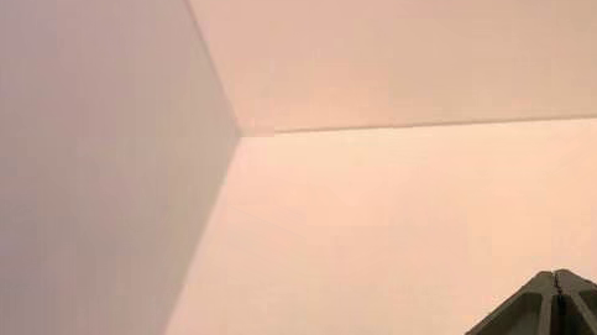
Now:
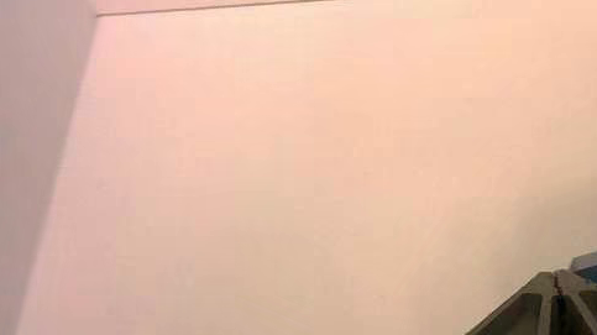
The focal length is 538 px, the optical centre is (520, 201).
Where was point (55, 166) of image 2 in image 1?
[191, 258]
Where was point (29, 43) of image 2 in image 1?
[192, 156]
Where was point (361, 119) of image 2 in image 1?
[452, 229]
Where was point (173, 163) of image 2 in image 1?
[287, 261]
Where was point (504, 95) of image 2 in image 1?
[583, 213]
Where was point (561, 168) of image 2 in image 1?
out of view
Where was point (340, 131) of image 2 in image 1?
[433, 240]
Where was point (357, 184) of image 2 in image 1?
[446, 289]
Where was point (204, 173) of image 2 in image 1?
[312, 271]
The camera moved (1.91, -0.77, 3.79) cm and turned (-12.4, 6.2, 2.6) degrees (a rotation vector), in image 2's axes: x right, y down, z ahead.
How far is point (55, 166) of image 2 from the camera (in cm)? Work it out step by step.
Same point in image 1: (191, 258)
Lens distortion: too large to triangulate
Estimated depth ≈ 46.7 cm
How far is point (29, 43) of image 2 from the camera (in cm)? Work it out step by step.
Same point in image 1: (192, 156)
Lens distortion: too large to triangulate
Estimated depth ≈ 45.4 cm
